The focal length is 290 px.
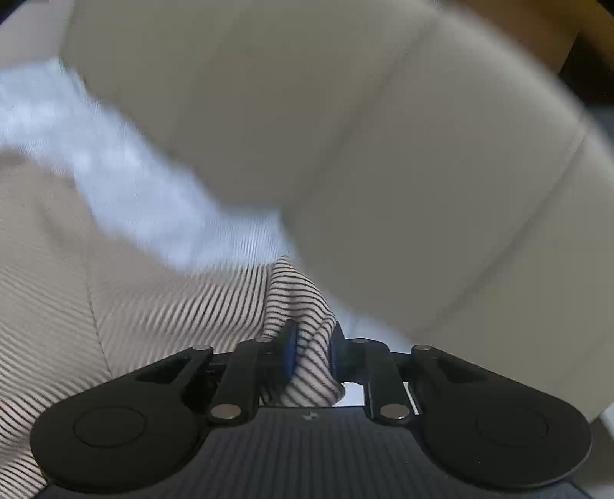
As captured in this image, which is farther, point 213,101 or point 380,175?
point 213,101

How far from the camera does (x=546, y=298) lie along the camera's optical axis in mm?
234

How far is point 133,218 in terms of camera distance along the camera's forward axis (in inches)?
9.54

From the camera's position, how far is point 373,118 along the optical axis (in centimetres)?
25.1

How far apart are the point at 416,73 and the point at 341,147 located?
0.112m

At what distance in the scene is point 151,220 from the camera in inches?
9.97

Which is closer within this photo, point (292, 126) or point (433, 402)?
point (433, 402)

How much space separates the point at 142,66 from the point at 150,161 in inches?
7.41

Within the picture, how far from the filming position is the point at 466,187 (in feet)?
0.786

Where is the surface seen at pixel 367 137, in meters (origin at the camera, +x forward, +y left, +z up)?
(0.259, -0.055, 0.121)

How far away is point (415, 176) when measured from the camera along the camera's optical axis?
25.4 centimetres

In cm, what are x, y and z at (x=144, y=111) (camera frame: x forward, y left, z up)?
(34.3, 25.6, 23.0)

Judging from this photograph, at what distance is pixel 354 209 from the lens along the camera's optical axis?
285mm

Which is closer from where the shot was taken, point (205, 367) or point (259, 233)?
point (205, 367)

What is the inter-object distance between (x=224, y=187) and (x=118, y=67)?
1.176ft

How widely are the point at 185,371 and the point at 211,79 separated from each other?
35.4 centimetres

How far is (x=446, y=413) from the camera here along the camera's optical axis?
0.172 ft

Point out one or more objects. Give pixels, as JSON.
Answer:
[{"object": "striped shirt", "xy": [307, 307]}]
